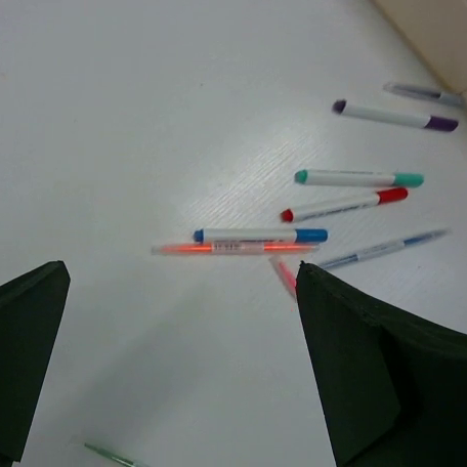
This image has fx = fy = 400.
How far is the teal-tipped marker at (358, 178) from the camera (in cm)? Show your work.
Actual span ≈ 12.7 cm
Edges: (295, 176), (423, 181)
Apparent span = √((423 - 295)² + (181 - 176)²) = 128 px
Distance from the camera = focal length × actual span / apparent span = 400 × 12.7 / 128 = 39.7 cm
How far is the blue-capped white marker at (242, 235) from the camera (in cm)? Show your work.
Actual span ≈ 12.4 cm
Edges: (194, 235), (328, 236)
Apparent span = √((328 - 194)² + (236 - 235)²) = 134 px
Distance from the camera = focal length × actual span / apparent span = 400 × 12.4 / 134 = 37.0 cm
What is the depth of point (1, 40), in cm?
37.3
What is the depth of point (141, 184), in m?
0.370
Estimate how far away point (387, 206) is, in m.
0.384
